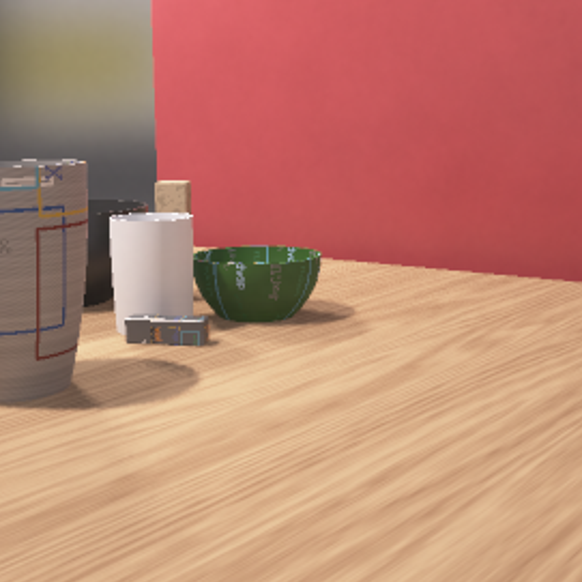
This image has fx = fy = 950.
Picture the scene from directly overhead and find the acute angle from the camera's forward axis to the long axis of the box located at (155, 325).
~79°
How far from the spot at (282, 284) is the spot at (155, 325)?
~9.6 cm
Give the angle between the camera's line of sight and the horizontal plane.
~10°
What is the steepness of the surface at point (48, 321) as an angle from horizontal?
~81°
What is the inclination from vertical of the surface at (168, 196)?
~0°
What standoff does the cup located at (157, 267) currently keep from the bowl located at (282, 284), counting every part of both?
~0.7 cm
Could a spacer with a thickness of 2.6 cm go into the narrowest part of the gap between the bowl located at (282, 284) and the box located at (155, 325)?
Yes
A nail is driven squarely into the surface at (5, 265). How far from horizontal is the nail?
~5°
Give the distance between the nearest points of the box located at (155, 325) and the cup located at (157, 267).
~0.5 cm
